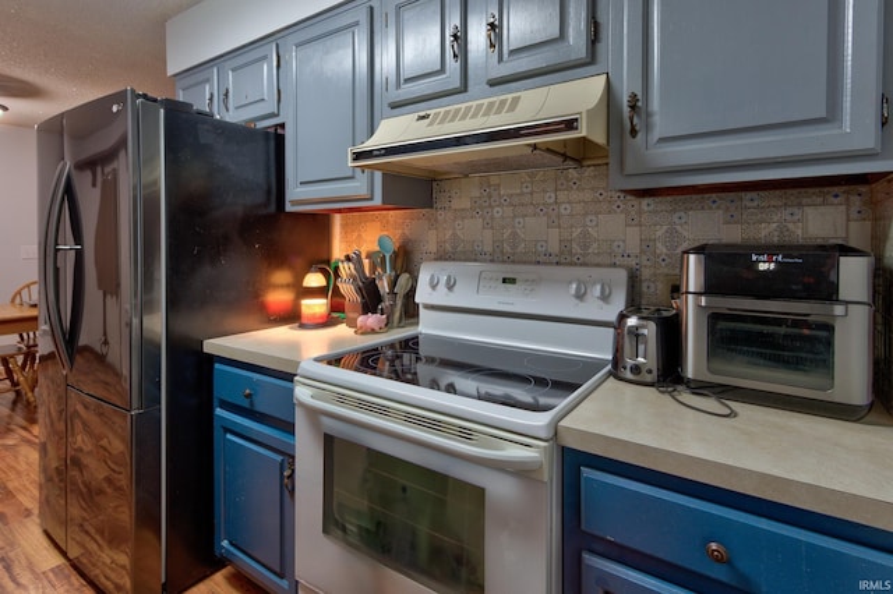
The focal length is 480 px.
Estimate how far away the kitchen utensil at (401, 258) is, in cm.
198.5
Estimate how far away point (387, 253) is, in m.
1.94
